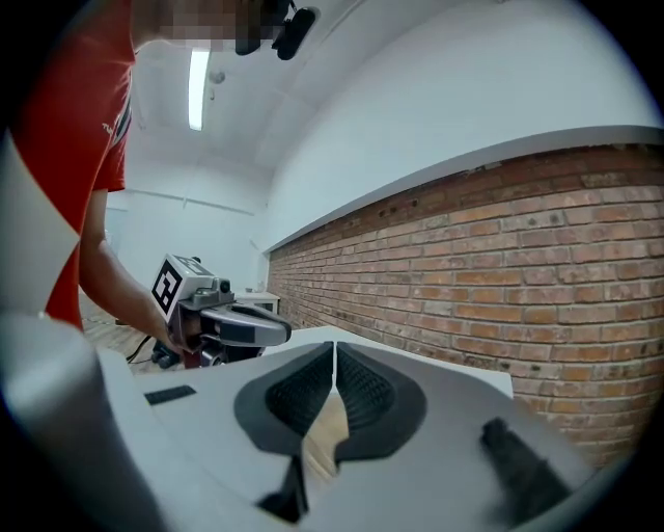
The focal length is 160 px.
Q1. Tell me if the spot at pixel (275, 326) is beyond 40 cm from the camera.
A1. No.

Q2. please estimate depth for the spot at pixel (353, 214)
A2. ~107.6 cm.

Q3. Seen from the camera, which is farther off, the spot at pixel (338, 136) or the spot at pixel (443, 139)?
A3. The spot at pixel (338, 136).

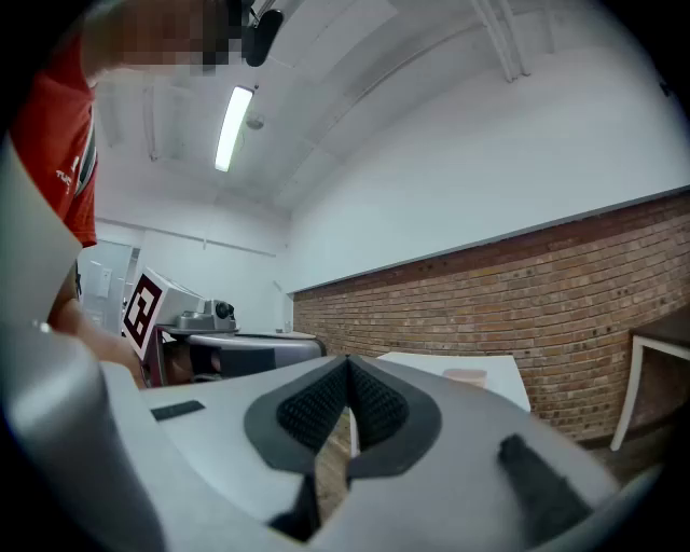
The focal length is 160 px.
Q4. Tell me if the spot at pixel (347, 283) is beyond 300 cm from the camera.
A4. No.

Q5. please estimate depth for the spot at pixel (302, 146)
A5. ~204.3 cm.

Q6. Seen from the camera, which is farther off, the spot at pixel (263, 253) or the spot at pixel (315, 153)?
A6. The spot at pixel (263, 253).

